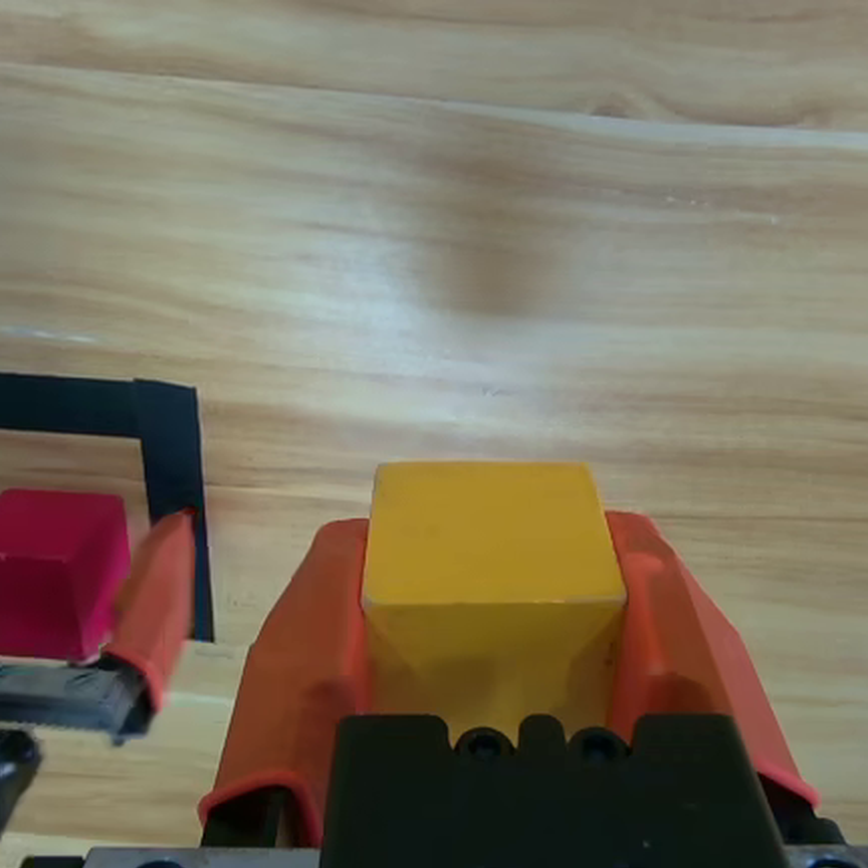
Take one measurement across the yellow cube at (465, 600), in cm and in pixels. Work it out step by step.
True size ≈ 3.8 cm
Opposite edges: (362, 600), (623, 600)
Size in pixels = 623 − 362 = 261 px
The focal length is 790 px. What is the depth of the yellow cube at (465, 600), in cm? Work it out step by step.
Depth = focal length × true size ÷ size in pixels = 790 × 3.8 ÷ 261 = 11.5 cm
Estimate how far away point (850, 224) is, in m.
0.219
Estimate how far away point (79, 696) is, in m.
0.197
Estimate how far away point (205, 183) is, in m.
0.219
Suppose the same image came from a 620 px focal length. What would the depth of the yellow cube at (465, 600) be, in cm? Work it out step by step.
Depth = focal length × true size ÷ size in pixels = 620 × 3.8 ÷ 261 = 9.0 cm
